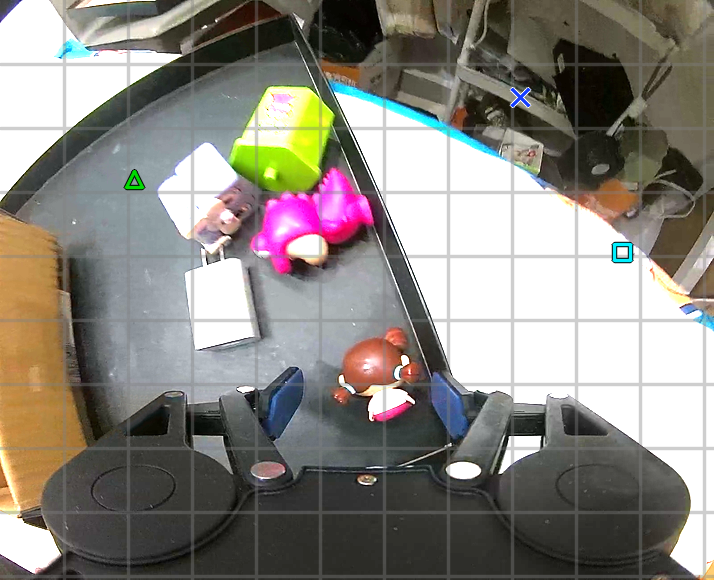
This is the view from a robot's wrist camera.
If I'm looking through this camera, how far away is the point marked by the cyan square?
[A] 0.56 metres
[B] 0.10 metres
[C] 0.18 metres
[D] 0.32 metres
C

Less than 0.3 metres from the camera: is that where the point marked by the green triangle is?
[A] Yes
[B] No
A

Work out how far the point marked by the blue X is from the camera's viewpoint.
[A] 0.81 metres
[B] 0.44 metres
B

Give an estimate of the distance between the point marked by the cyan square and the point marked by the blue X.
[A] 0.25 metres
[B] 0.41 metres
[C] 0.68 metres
B

